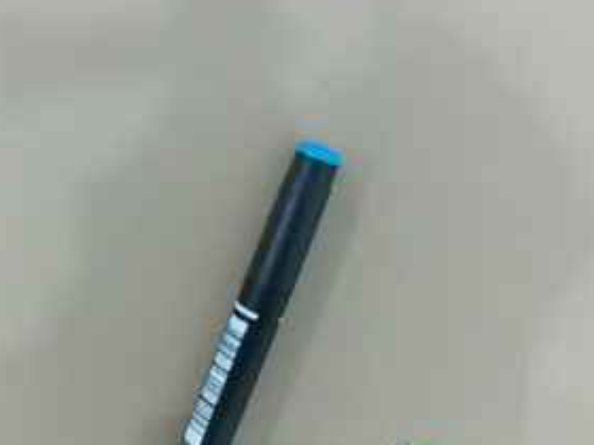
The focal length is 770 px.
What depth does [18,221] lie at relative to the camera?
0.151 metres

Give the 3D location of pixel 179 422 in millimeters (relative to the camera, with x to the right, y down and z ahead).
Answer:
(-26, 45, 167)

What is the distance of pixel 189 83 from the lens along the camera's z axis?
0.150m

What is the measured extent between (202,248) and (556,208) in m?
0.079

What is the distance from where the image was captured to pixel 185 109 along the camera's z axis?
15.1 cm

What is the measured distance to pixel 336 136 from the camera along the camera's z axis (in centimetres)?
15.6

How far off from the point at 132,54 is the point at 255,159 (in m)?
0.032

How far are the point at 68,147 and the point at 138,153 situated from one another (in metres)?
0.014

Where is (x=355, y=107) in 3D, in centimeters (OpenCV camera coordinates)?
(1.2, -2.3, 15.5)

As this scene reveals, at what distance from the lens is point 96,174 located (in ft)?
0.497

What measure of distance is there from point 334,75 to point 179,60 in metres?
0.031

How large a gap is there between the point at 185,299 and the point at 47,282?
0.029 metres

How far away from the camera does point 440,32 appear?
0.154 meters

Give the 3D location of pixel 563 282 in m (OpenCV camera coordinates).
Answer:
(0.062, 0.013, 0.171)

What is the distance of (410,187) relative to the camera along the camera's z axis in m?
0.161

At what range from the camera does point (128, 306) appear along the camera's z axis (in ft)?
0.520

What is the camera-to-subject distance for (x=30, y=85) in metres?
0.145
